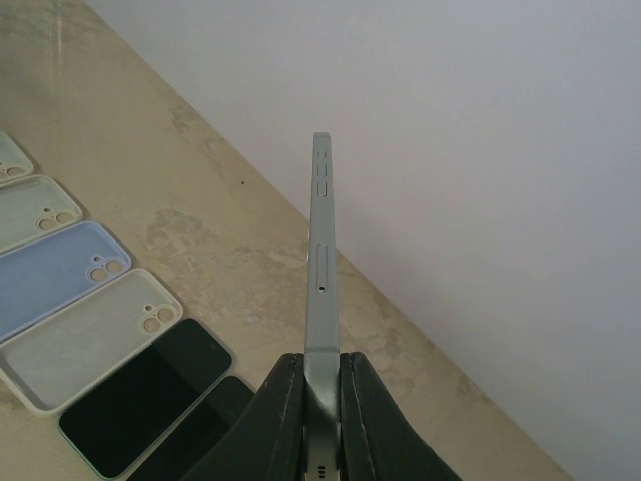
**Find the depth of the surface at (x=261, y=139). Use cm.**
58

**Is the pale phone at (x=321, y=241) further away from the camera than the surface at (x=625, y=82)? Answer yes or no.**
no

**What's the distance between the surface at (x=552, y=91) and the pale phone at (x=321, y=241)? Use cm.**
35

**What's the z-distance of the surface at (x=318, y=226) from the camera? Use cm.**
13

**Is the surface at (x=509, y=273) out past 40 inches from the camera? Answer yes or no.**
no

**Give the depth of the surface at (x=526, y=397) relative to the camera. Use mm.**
526

